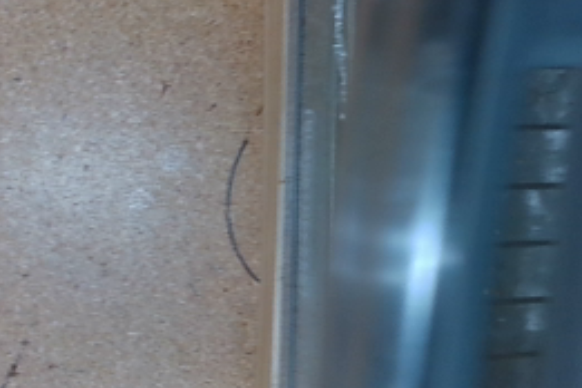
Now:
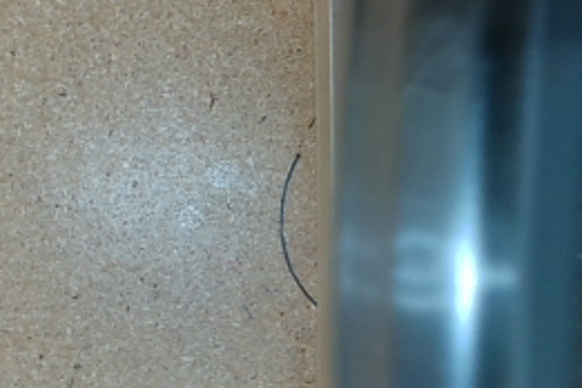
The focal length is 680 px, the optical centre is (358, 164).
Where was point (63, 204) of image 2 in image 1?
[15, 185]
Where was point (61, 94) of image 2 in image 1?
[15, 79]
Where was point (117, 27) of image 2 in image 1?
[72, 15]
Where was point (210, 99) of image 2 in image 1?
[162, 86]
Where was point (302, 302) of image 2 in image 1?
[245, 279]
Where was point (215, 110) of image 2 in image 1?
[166, 97]
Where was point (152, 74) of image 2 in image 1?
[106, 61]
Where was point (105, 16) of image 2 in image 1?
[62, 4]
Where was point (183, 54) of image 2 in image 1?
[137, 43]
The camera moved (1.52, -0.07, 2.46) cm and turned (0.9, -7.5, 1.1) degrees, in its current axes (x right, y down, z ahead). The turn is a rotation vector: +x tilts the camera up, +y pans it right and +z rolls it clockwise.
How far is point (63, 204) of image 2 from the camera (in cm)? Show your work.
Match in image 1: (15, 185)
Lens distortion: small
Without the rotation = (15, 185) rotated by (-0.9, 7.5, -1.1) degrees = (121, 200)
Disparity in x = 121 − 63 = 58 px
Pixels from centre = 121 − 358 = -237 px
Depth = (focal length × move right − pixels from centre × move ahead) ÷ disparity = (680 × 1.52 − (-237) × 2.46) ÷ 58 = (1033.6 − (-583.02)) ÷ 58 = 1616.62 ÷ 58 = 27.9 cm
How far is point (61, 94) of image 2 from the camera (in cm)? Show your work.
Match in image 1: (15, 79)
Lens distortion: small
Without the rotation = (15, 79) rotated by (-0.9, 7.5, -1.1) degrees = (119, 100)
Disparity in x = 119 − 61 = 58 px
Pixels from centre = 119 − 358 = -239 px
Depth = (focal length × move right − pixels from centre × move ahead) ÷ disparity = (680 × 1.52 − (-239) × 2.46) ÷ 58 = (1033.6 − (-587.94)) ÷ 58 = 1621.54 ÷ 58 = 28.0 cm
